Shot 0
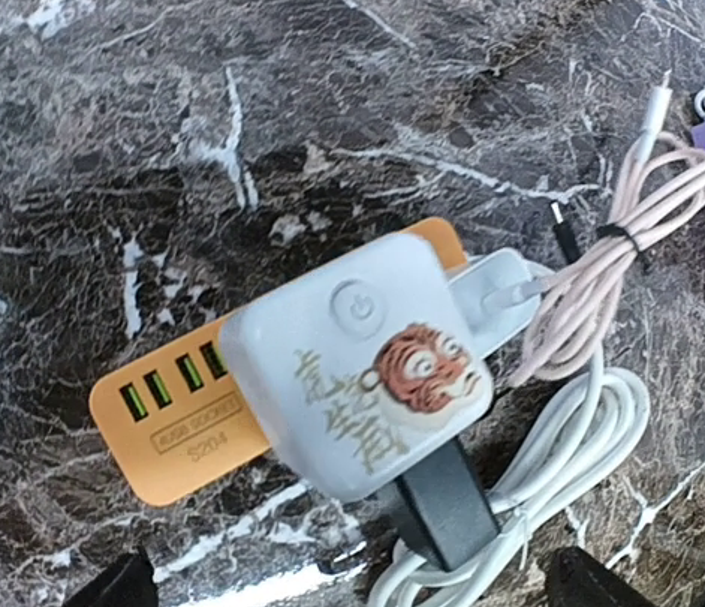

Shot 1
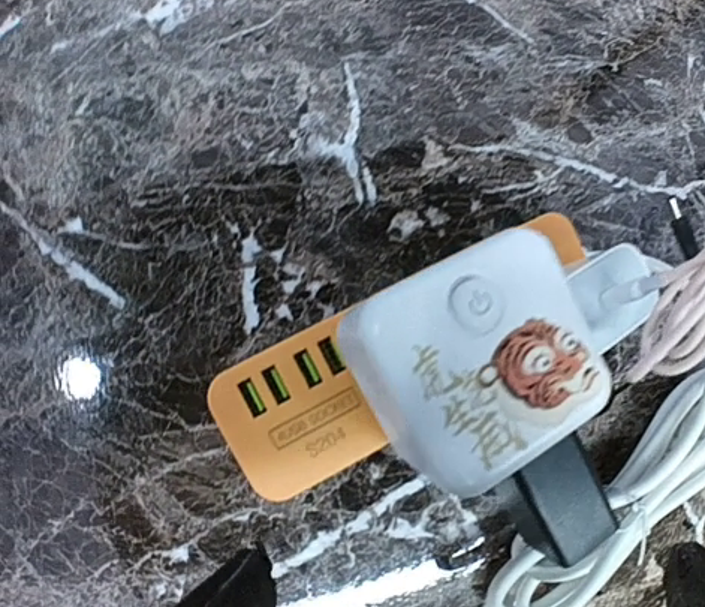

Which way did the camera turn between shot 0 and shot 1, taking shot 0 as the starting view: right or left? left
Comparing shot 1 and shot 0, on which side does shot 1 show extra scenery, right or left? left
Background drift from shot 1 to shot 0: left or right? left
